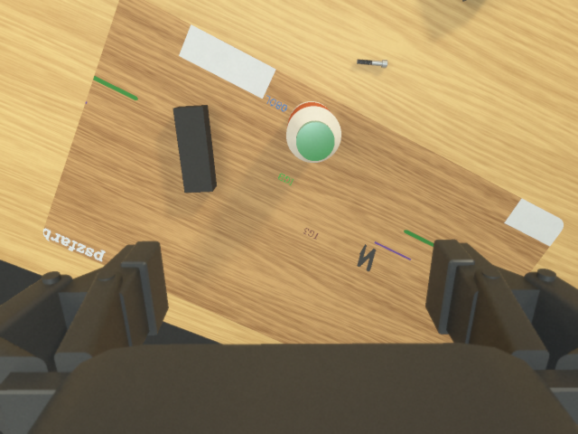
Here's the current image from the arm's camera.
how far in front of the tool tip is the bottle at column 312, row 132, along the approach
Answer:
Close to 20.2 cm.
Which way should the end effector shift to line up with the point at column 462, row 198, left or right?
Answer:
Confirmed: right.
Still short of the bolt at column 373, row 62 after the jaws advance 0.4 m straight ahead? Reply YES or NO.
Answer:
NO
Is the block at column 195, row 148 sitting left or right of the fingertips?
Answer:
Left!
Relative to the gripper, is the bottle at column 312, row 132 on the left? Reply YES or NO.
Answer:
NO
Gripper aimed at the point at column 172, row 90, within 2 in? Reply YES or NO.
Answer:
NO
